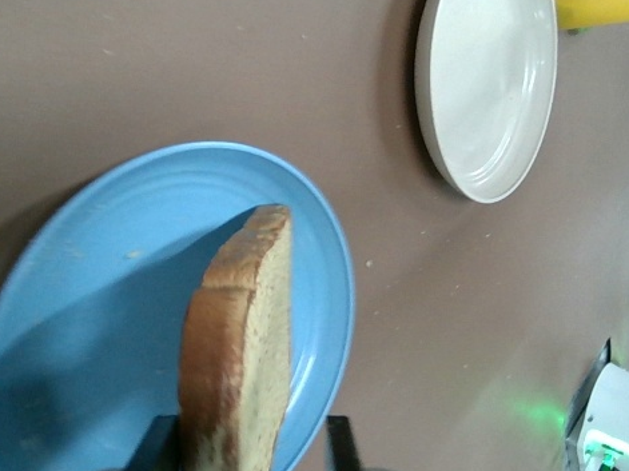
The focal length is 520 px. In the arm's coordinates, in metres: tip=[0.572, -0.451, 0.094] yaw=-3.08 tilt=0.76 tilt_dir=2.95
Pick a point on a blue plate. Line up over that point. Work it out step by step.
Blue plate: pixel (68, 362)
Spot straight below the gripper: (244, 437)
Error right in the picture: about -0.023 m
Error up in the picture: about 0.001 m
Picture right, in the arm's axes = (cos(yaw), sin(yaw)) = (cos(-3.08), sin(-3.08)) = (-0.998, -0.062)
Picture up, in the arm's axes = (-sin(yaw), cos(yaw)) = (0.062, -0.998)
Move = error right * picture right + error up * picture up = -0.023 * (-0.998, -0.062) + 0.001 * (0.062, -0.998) = (0.023, 0.000) m
Target = tip + move = (0.572, -0.451) + (0.023, 0.000) = (0.595, -0.451) m
Length of the move = sqrt(0.023^2 + 0.000^2) = 0.023 m
Lined up to begin with (within 0.02 m)? 0.023 >= 0.02, so no
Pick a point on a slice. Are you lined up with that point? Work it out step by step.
Slice: pixel (238, 376)
Spot straight below the gripper: (244, 437)
Error right in the picture: about -0.007 m
Error up in the picture: about 0.028 m
Picture right, in the arm's axes = (cos(yaw), sin(yaw)) = (cos(-3.08), sin(-3.08)) = (-0.998, -0.062)
Picture up, in the arm's axes = (-sin(yaw), cos(yaw)) = (0.062, -0.998)
Move = error right * picture right + error up * picture up = -0.007 * (-0.998, -0.062) + 0.028 * (0.062, -0.998) = (0.009, -0.028) m
Target = tip + move = (0.572, -0.451) + (0.009, -0.028) = (0.581, -0.479) m
Length of the move = sqrt(0.009^2 + (-0.028)^2) = 0.029 m
Lined up (within 0.02 m)? 0.029 >= 0.02, so no
